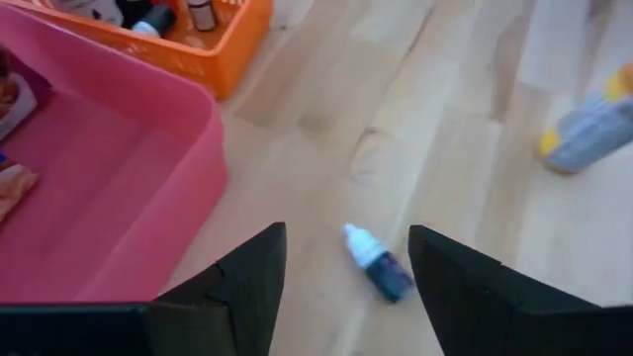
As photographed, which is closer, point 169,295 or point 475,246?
point 169,295

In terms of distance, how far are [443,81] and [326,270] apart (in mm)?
169

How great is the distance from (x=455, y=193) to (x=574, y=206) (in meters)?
0.08

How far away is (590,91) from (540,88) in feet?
0.13

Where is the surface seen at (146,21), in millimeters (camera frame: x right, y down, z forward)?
(-128, -118, 235)

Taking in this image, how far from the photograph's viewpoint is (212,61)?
0.18m

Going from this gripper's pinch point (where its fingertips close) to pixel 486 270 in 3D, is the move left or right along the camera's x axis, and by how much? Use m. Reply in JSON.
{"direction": "right", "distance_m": 0.027}

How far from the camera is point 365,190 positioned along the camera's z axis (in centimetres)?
20.6

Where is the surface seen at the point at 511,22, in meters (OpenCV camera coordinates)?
(0.167, -0.138, 0.275)

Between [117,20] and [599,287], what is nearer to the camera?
[599,287]

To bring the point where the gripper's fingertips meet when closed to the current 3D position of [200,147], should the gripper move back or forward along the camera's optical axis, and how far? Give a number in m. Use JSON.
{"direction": "forward", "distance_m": 0.031}

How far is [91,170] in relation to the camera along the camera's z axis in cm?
20.5

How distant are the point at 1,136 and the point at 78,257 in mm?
102

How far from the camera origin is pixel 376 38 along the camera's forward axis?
10.35 inches

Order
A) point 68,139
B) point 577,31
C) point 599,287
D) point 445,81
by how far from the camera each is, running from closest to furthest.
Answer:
1. point 599,287
2. point 68,139
3. point 445,81
4. point 577,31

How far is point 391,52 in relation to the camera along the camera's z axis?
256 mm

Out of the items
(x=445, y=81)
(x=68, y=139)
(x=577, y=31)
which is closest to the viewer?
(x=68, y=139)

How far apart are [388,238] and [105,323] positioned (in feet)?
0.56

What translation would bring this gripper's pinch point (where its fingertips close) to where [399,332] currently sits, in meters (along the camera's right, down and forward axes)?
(0.033, 0.063, 0.062)

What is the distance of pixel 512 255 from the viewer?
190mm

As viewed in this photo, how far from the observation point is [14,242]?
185 millimetres

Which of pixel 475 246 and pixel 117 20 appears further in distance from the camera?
pixel 117 20

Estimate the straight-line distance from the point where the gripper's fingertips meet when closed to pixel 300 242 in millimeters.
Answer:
86

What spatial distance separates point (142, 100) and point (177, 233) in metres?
0.08

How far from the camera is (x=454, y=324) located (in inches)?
3.09

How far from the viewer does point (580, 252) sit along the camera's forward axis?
0.19 meters

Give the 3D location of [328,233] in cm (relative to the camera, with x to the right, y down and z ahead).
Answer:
(0.6, 3.2, 19.3)
